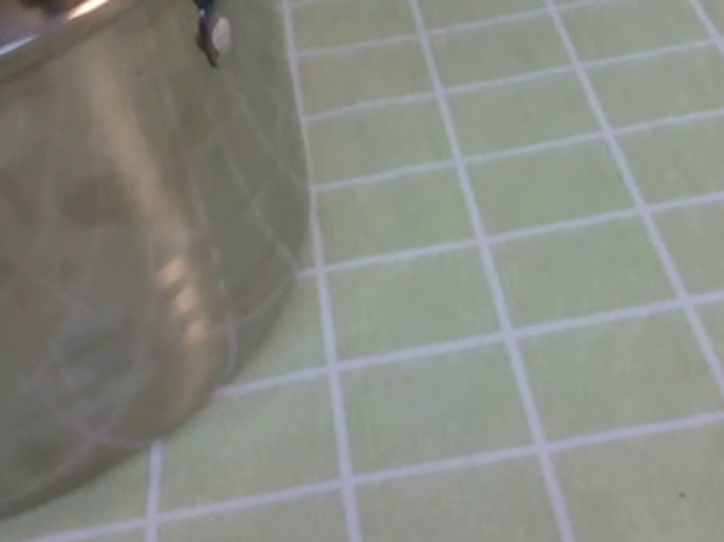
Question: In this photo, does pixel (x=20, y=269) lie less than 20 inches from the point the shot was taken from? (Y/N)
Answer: Y

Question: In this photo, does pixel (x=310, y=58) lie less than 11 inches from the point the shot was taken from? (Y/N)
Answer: N

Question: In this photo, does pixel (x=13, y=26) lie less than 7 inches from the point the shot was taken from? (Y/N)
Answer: N

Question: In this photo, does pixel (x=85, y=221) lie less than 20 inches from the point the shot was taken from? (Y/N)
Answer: Y

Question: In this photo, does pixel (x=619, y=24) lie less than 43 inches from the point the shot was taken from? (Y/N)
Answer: Y

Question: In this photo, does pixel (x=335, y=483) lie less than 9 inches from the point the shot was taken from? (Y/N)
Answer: N

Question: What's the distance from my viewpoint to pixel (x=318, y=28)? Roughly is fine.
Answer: approx. 20 inches

